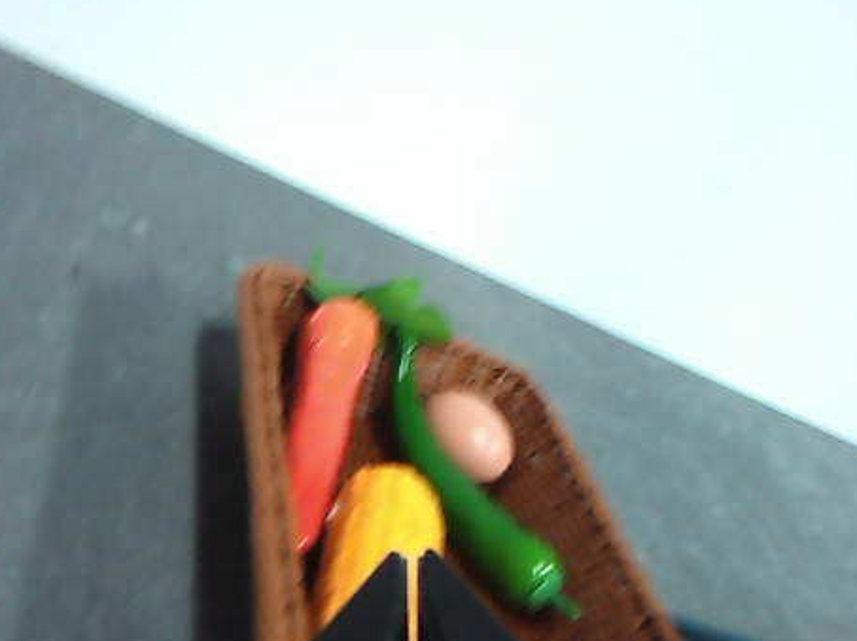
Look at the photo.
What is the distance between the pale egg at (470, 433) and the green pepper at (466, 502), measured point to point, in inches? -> 2.0 inches
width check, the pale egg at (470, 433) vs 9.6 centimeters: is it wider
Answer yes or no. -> No
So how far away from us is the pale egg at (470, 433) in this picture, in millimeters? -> 465 millimeters
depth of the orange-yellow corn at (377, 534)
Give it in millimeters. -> 327 millimeters
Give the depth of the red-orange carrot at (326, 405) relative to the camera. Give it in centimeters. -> 39.9 centimeters
